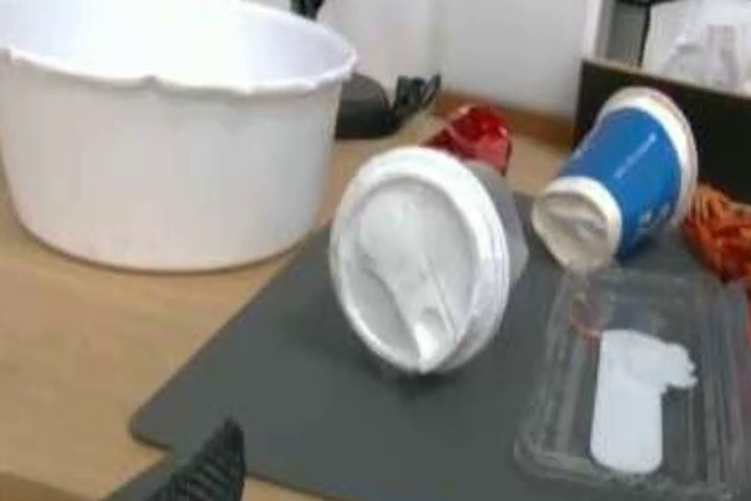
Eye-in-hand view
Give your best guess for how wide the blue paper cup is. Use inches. approximately 3.5 inches
